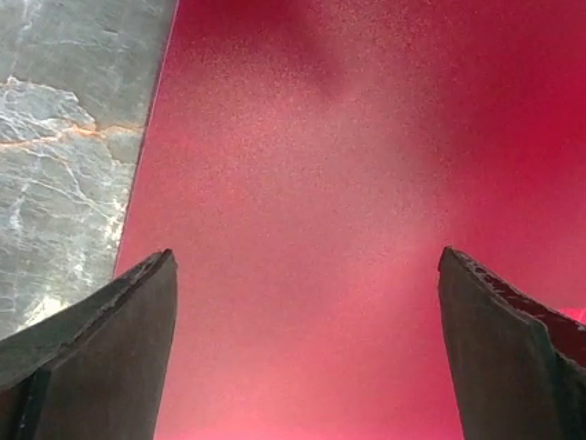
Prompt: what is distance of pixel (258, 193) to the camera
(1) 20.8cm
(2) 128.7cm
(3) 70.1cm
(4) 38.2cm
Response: 1

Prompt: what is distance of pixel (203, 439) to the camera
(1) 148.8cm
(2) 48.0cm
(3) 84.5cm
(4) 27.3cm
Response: 4

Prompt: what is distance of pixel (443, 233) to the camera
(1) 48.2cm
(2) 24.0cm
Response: 2

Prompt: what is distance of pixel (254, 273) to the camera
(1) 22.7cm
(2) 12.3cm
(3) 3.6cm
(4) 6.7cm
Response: 1

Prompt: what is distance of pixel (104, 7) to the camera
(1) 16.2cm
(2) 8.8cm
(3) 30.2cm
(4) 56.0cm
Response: 1

